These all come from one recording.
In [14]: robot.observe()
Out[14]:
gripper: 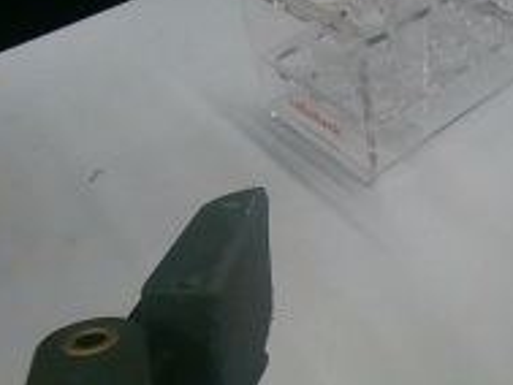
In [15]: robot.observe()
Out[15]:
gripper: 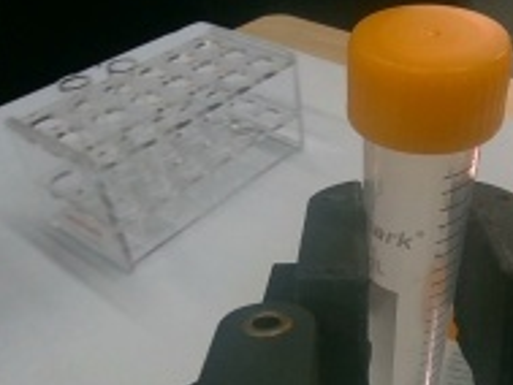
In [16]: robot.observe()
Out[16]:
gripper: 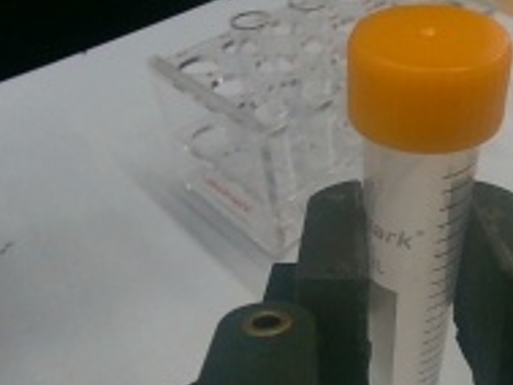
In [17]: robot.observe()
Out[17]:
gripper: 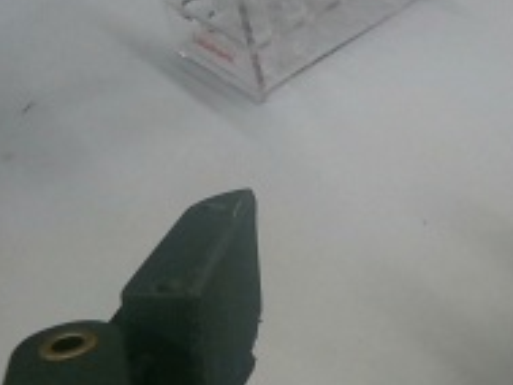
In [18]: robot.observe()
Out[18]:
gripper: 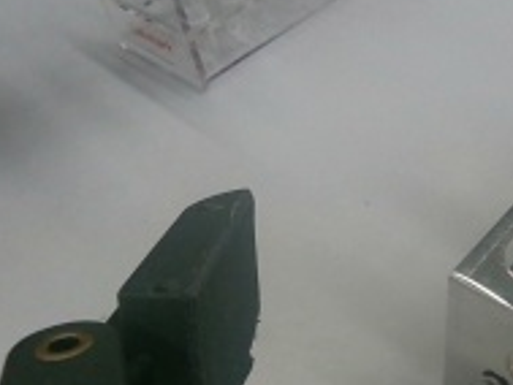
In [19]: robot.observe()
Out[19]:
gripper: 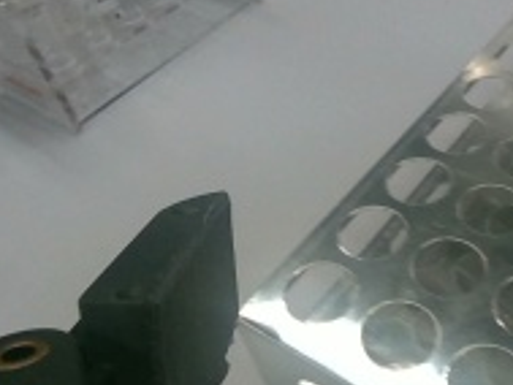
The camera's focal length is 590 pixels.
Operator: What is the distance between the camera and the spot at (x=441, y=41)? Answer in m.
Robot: 0.338
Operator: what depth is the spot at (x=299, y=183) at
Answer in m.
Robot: 0.282
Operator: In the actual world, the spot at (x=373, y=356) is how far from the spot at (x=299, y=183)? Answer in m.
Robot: 0.155
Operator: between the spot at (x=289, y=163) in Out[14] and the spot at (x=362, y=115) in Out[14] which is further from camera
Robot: spot at (x=289, y=163) in Out[14]
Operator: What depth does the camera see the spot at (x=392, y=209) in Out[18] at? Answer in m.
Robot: 0.241
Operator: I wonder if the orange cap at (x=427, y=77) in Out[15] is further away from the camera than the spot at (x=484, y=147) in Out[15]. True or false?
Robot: False
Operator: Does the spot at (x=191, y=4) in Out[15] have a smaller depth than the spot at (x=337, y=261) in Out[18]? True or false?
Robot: False
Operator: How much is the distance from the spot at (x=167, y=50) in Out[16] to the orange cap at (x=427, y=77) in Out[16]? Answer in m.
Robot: 0.397
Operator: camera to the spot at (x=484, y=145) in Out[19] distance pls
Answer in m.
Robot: 0.172
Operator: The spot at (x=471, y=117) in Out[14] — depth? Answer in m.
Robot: 0.275
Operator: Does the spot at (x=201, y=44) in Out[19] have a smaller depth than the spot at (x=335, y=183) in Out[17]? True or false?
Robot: False
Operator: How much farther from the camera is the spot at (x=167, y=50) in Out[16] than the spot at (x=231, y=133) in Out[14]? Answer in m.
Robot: 0.138
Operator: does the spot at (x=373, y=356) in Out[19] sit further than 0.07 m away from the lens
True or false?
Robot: True
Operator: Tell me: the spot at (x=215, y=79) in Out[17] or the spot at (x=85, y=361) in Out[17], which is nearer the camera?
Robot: spot at (x=85, y=361) in Out[17]
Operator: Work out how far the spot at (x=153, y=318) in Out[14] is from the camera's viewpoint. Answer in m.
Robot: 0.077
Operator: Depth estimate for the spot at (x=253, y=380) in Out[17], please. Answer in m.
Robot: 0.208
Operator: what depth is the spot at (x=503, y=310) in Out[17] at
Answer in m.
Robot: 0.206
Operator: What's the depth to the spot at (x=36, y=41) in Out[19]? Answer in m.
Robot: 0.307
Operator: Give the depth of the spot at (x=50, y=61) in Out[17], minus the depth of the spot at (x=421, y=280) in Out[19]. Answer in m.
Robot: 0.248
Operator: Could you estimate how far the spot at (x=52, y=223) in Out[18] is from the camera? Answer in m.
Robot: 0.276
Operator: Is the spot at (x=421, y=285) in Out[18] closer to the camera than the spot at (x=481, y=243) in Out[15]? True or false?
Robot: False
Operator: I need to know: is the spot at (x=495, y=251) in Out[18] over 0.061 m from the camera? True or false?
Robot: True
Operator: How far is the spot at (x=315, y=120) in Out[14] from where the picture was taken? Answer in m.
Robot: 0.269
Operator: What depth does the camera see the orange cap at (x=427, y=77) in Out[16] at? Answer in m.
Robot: 0.062
